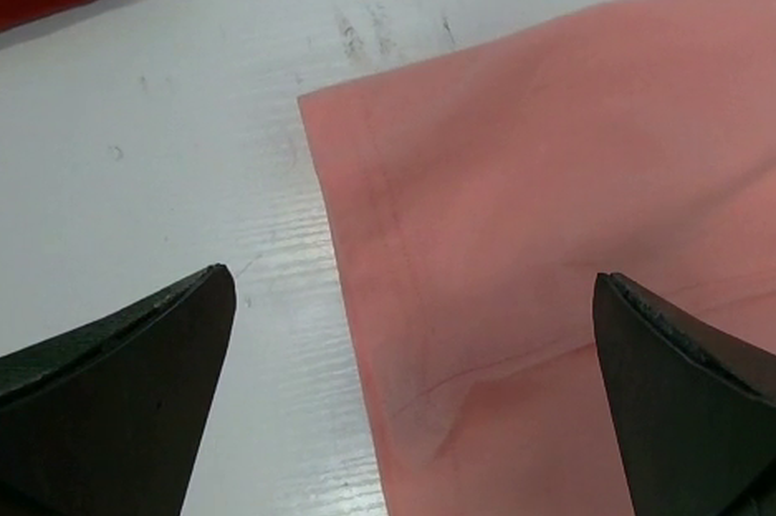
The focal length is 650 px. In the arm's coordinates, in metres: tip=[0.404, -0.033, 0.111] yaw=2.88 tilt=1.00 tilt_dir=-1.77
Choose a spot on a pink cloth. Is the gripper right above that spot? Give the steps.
Pink cloth: pixel (742, 139)
Going straight down, the gripper lands at: (444, 283)
Offset right in the picture ~ 0.111 m
Offset up in the picture ~ 0.054 m
Picture right, in the arm's axes = (cos(yaw), sin(yaw)) = (cos(2.88), sin(2.88)) = (-0.966, 0.259)
Picture up, in the arm's axes = (-sin(yaw), cos(yaw)) = (-0.259, -0.966)
Move = offset right * picture right + offset up * picture up = 0.111 * (-0.966, 0.259) + 0.054 * (-0.259, -0.966) = (-0.121, -0.023) m
Target = tip + move = (0.404, -0.033) + (-0.121, -0.023) = (0.283, -0.056) m
Length of the move = sqrt((-0.121)**2 + (-0.023)**2) = 0.123 m
Lined up (within 0.02 m)? 0.123 >= 0.02, so no
